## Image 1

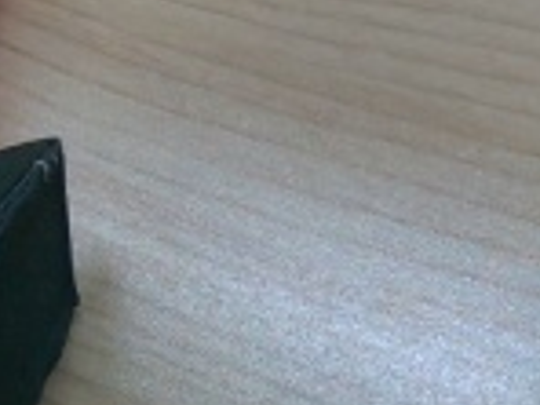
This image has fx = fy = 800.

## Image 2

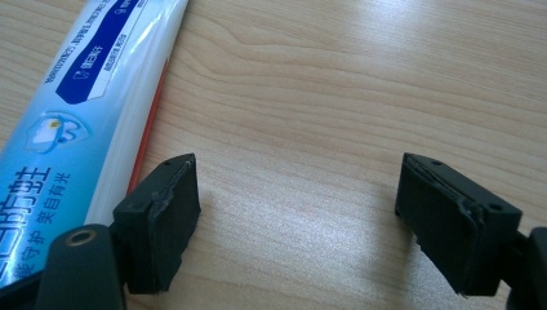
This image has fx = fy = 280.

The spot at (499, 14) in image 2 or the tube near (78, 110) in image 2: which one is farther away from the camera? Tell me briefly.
The spot at (499, 14) in image 2 is farther.
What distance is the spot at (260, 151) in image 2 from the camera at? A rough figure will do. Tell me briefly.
It's about 119 mm away.
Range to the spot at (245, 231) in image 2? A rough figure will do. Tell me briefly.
Looks like 103 mm.
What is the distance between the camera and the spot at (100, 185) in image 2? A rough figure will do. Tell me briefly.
Roughly 82 mm.
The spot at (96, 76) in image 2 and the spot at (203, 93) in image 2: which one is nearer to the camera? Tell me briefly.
Should be the spot at (96, 76) in image 2.
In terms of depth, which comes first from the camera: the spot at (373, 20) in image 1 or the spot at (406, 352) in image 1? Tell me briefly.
It's the spot at (406, 352) in image 1.
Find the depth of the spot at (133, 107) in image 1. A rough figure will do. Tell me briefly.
Its depth is about 121 mm.
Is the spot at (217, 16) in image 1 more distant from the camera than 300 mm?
No
